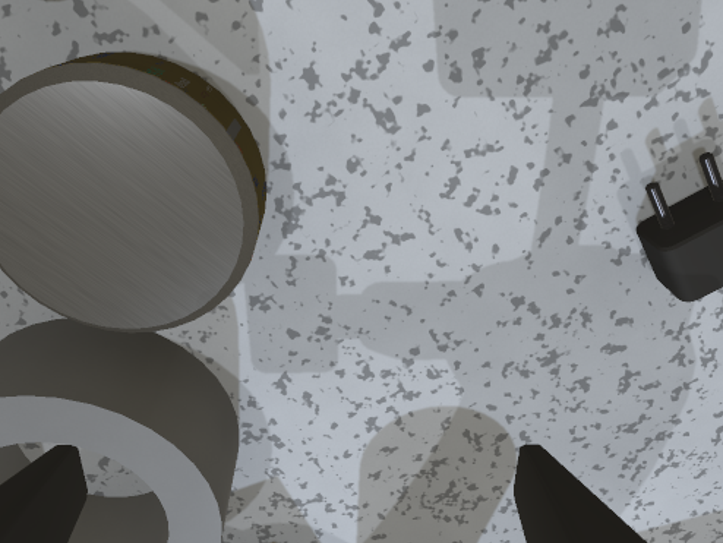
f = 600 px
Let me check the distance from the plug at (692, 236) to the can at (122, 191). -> Roughly 18.2 centimetres.
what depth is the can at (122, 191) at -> Roughly 17.2 centimetres.
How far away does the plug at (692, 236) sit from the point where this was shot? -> Roughly 20.0 centimetres.
